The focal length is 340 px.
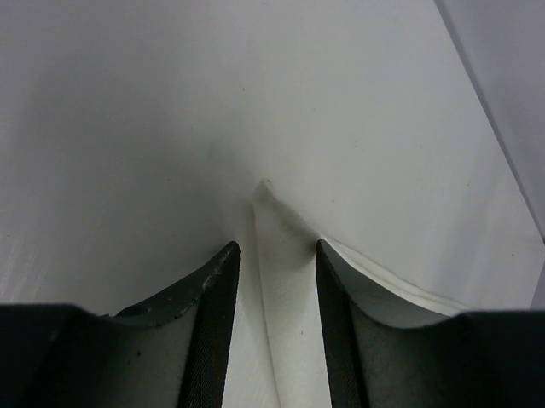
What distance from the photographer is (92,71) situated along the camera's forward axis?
0.103 m

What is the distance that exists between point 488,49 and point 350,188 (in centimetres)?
19.8

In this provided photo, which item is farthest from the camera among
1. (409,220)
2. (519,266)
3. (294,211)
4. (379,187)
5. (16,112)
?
(519,266)

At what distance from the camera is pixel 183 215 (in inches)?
5.22

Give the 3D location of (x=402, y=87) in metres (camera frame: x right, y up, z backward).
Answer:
(0.084, 0.076, -0.215)

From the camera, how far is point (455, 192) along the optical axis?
11.96 inches

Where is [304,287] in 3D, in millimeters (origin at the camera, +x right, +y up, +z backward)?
(18, -46, -185)

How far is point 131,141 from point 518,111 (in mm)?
389

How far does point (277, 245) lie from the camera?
164mm

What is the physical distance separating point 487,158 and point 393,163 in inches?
7.39

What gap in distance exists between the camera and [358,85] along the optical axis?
18.7cm

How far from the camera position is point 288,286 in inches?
6.93

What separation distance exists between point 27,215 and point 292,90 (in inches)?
4.52

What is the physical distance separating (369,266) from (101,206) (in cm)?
17.6

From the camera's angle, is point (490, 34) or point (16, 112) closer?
point (16, 112)

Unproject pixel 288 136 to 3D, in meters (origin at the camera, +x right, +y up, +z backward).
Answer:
(0.008, 0.032, -0.160)

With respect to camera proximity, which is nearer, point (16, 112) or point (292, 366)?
point (16, 112)

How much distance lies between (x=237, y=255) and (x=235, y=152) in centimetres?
4.3

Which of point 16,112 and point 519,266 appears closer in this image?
point 16,112

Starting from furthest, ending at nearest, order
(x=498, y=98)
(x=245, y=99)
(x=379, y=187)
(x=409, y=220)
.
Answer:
(x=498, y=98) → (x=409, y=220) → (x=379, y=187) → (x=245, y=99)

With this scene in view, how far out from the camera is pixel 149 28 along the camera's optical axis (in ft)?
0.365

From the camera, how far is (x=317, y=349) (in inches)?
8.08

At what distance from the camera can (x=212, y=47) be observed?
4.99 inches
